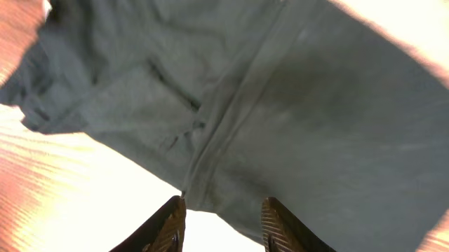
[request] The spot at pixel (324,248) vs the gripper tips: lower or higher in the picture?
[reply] lower
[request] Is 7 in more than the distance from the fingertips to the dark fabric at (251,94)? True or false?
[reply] true
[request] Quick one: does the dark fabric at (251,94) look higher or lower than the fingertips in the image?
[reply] higher
